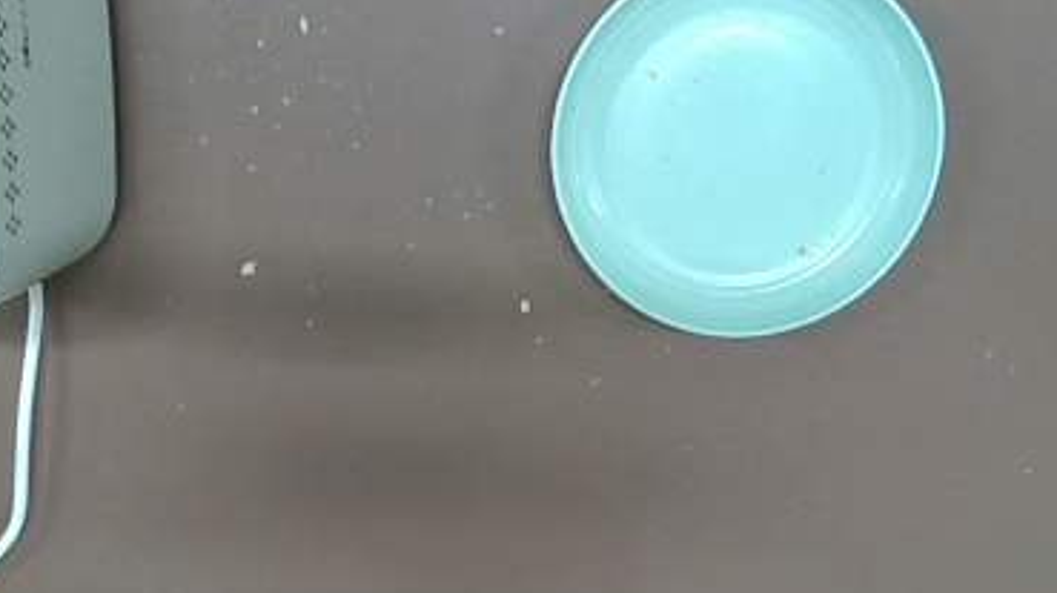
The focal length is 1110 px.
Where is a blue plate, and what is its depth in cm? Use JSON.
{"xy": [746, 118], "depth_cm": 57.1}
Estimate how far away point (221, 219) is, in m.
0.596
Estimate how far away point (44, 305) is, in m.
0.609
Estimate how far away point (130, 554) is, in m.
0.649
